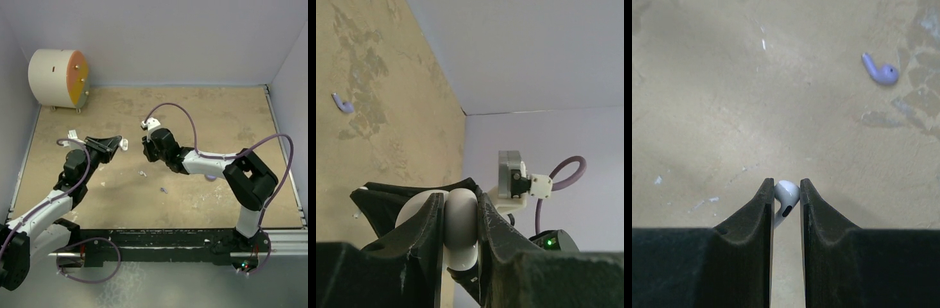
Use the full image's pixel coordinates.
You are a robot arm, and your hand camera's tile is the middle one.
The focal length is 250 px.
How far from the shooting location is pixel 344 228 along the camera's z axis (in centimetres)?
32.4

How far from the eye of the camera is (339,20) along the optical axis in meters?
0.33

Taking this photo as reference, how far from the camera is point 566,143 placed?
2.867 ft

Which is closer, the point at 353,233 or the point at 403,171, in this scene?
the point at 353,233

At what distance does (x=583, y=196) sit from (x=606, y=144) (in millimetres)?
204

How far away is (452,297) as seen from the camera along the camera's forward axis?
0.09 meters

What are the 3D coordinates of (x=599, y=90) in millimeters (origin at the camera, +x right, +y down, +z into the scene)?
(425, -208, 807)

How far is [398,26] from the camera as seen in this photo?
1.573 feet

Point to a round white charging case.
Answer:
[458, 234]

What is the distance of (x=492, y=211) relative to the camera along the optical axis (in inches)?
4.23

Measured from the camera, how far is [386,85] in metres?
0.43

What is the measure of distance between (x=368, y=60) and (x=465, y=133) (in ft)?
2.00

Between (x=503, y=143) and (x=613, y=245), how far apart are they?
18.97 inches

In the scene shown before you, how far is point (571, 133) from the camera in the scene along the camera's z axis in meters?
0.88

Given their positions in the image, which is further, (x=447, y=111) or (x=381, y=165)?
(x=447, y=111)

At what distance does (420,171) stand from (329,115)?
0.27 meters

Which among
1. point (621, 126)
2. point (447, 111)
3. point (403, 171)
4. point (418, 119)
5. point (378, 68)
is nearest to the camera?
point (378, 68)

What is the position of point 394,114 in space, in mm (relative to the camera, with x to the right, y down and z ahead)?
(-136, -71, 455)
